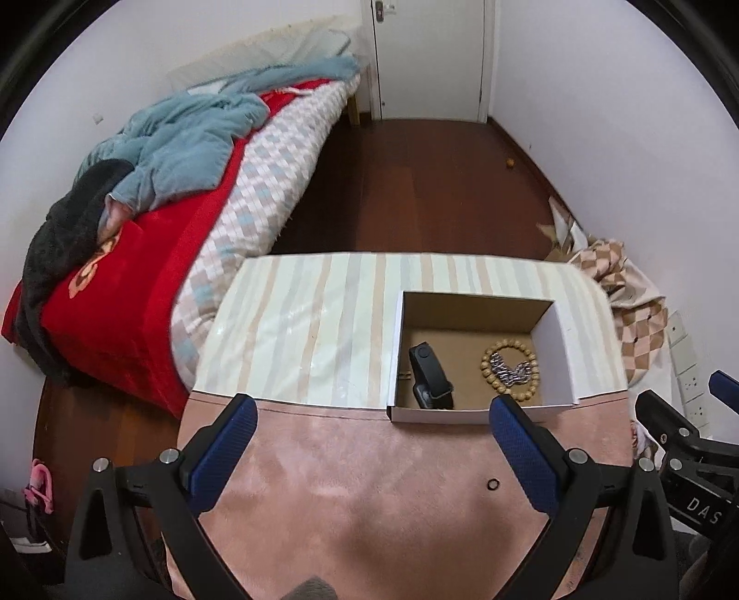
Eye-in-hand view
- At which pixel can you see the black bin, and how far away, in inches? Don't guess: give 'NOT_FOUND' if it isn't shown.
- NOT_FOUND
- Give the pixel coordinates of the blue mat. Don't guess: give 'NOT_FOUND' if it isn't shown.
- NOT_FOUND
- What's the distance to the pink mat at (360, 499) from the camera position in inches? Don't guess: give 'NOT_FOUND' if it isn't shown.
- 9.4 inches.
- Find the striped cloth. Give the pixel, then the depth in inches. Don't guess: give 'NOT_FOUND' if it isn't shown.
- (314, 323), 14.0 inches
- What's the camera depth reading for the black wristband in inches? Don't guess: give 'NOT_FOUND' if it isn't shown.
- 10.0 inches.
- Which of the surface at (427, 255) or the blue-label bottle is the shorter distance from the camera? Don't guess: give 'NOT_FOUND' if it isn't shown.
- NOT_FOUND
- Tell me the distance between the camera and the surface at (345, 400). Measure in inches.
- 11.8 inches.
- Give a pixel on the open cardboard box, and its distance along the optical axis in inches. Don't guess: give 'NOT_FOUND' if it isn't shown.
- (561, 351), 9.5 inches
